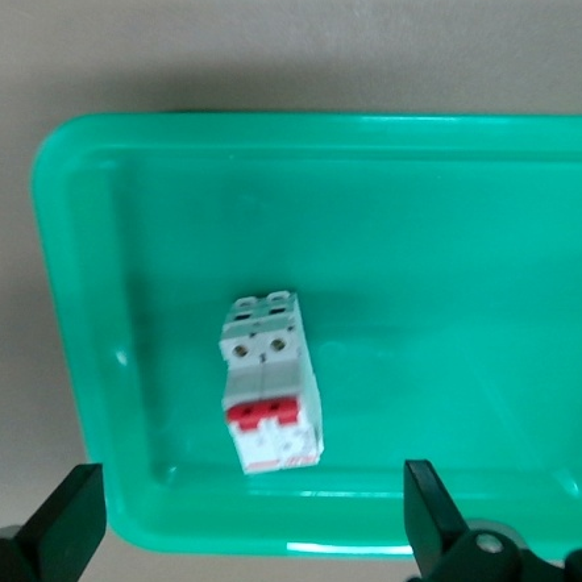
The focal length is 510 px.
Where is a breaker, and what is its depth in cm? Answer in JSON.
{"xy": [270, 385], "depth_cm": 22.3}
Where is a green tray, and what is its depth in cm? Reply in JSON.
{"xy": [522, 296], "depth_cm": 26.6}
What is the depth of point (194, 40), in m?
0.219
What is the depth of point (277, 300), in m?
0.256
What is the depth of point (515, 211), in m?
0.246
